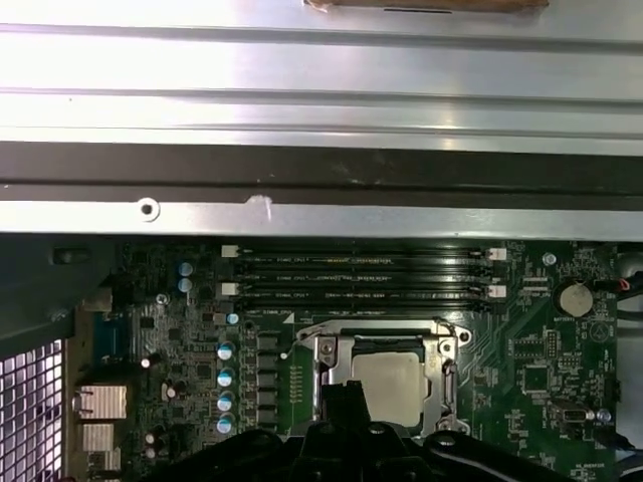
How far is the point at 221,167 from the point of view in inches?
3.17

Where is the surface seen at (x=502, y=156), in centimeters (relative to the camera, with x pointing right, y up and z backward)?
(3.8, 1.9, -8.3)

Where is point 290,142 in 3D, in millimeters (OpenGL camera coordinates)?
(-19, 67, -260)

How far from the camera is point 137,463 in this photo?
0.225 m

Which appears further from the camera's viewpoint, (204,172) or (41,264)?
(41,264)

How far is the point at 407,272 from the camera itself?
0.232 metres

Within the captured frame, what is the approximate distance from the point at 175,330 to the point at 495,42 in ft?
0.892

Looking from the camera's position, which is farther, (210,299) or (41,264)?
(210,299)

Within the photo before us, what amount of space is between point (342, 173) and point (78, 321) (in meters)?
0.181

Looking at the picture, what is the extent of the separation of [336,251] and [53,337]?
0.146 m

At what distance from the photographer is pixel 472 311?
236mm

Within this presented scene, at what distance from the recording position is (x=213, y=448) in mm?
99

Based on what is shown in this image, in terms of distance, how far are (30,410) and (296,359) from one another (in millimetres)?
127

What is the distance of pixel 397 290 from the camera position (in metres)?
0.232

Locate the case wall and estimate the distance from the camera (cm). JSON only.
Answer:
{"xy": [322, 216], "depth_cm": 8.2}

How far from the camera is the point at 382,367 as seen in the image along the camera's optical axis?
0.738 ft

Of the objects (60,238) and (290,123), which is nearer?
(60,238)

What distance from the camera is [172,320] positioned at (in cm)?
22.8
